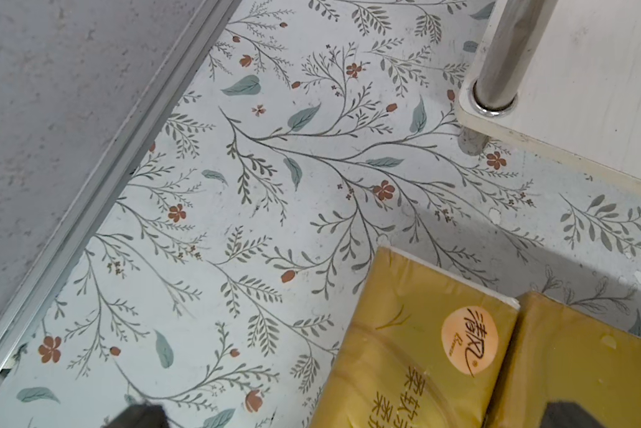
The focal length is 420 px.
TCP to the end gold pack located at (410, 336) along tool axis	10 cm
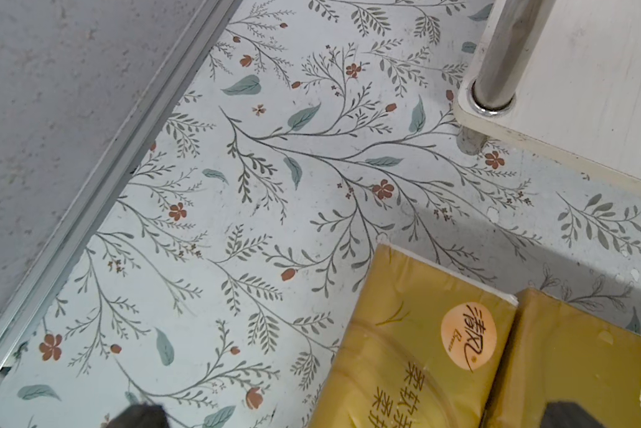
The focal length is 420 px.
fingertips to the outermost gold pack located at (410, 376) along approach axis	9 cm
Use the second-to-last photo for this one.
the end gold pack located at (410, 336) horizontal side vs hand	right
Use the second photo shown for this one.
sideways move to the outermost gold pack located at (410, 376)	2 cm to the right
